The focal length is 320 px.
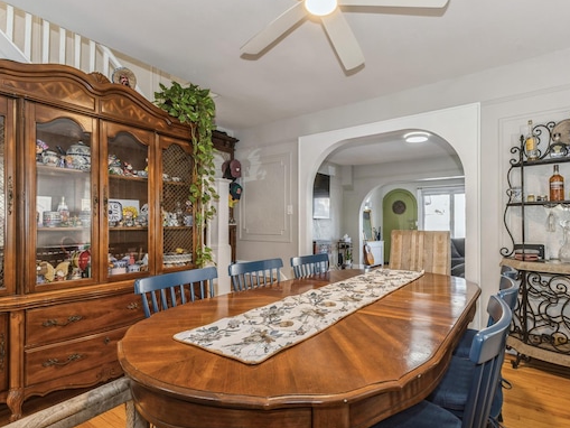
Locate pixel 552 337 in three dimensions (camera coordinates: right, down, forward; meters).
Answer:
(2.17, 1.00, 2.42)

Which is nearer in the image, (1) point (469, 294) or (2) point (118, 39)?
(1) point (469, 294)

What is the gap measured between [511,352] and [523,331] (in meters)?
0.39

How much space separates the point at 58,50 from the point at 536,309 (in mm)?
4526

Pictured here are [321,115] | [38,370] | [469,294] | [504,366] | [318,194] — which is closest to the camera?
[469,294]

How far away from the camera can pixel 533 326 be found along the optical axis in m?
2.53

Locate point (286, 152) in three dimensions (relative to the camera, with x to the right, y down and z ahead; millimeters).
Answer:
(32, -804, 4332)

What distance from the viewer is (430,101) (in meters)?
3.19

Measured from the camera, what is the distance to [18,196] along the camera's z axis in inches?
84.8

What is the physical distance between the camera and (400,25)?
228 cm

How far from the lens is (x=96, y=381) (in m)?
2.37

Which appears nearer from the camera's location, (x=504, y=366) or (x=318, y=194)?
(x=504, y=366)

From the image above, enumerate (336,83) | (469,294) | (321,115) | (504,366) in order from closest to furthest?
1. (469,294)
2. (504,366)
3. (336,83)
4. (321,115)

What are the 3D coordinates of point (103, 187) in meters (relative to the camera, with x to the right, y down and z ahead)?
(-1.35, -0.19, 2.56)

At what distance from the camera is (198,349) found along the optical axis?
107cm

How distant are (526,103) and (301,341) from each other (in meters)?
2.94

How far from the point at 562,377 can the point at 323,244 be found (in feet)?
15.0

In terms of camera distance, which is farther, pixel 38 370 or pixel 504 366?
pixel 504 366

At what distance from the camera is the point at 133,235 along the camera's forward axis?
281 cm

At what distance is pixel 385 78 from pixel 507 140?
4.13 feet

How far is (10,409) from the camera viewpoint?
2.12 meters

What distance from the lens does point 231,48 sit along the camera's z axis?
2.73m

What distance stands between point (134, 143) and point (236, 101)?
1.40 metres
